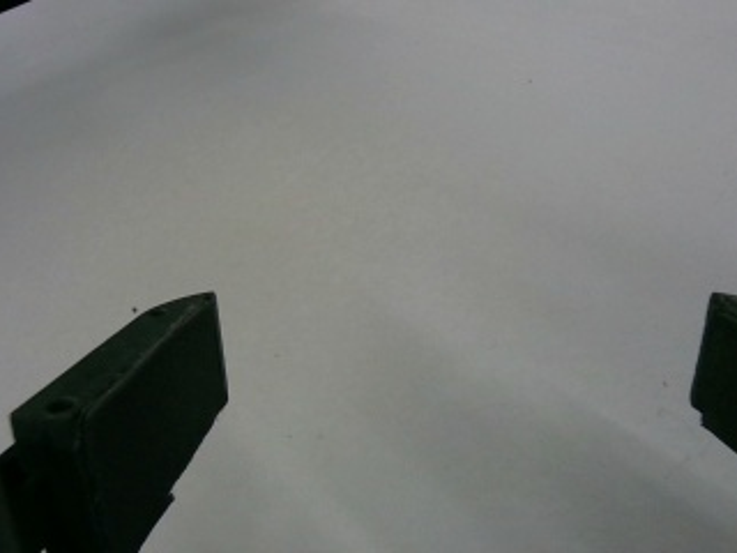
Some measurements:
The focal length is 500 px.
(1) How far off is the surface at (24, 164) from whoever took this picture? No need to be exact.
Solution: About 28 cm.
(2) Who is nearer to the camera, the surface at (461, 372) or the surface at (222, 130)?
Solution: The surface at (461, 372).
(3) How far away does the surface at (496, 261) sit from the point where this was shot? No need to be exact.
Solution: 16 cm from the camera.
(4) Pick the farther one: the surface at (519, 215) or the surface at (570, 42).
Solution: The surface at (570, 42) is the farther one.
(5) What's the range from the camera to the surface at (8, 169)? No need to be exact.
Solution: That's 28 cm.
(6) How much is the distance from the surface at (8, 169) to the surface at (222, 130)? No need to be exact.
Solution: About 12 cm, straight-line.
